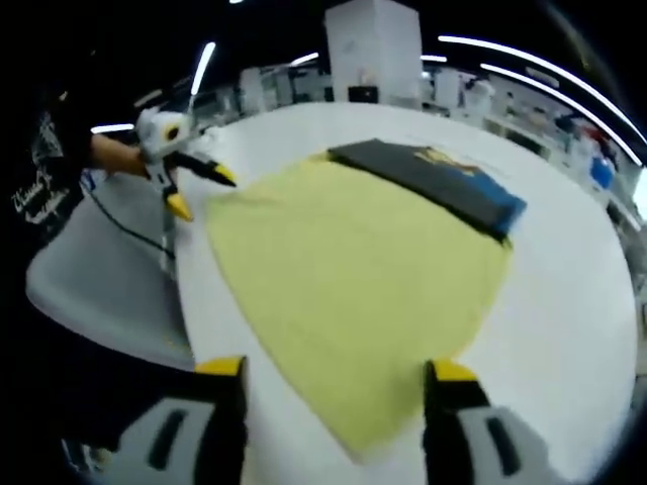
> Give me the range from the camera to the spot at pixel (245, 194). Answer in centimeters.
Roughly 30.7 centimeters from the viewpoint.
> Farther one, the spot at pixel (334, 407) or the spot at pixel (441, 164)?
Looks like the spot at pixel (441, 164).
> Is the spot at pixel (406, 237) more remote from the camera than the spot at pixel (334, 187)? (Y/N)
N.
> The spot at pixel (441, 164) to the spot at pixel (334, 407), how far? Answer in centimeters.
Around 38.2 centimeters, point to point.
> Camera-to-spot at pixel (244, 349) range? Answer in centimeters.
The camera is 14.0 centimeters from the spot at pixel (244, 349).
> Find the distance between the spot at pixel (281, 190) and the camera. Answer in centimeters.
It's roughly 29.5 centimeters from the lens.
